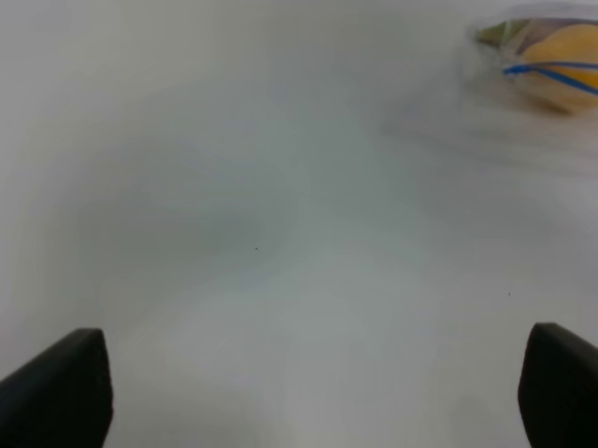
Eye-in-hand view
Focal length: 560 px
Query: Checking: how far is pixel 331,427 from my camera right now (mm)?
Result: approximately 331 millimetres
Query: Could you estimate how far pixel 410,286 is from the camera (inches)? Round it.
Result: approximately 15 inches
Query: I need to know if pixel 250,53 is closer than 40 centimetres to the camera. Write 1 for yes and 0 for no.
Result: 0
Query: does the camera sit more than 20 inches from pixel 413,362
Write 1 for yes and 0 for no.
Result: 0
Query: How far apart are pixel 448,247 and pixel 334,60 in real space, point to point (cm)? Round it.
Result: approximately 23 centimetres
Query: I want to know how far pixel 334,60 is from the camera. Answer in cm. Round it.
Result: approximately 54 centimetres
